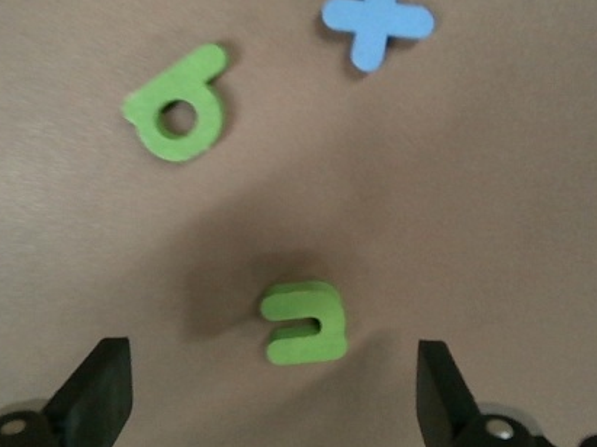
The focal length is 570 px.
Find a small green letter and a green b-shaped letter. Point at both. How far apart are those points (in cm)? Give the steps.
Small green letter: pixel (333, 322), depth ≈ 16.6 cm
Green b-shaped letter: pixel (177, 106), depth ≈ 16.1 cm
Offset in the image plane ≈ 7.8 cm
Depth offset = 16.6 - 16.1 = 0.5 cm
Total distance = sqrt(offset in the image plane^2 + depth offset^2) = sqrt(7.8^2 + 0.5^2) = 7.8 cm
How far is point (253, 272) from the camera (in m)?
0.17
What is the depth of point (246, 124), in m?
0.16
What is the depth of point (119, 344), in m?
0.15
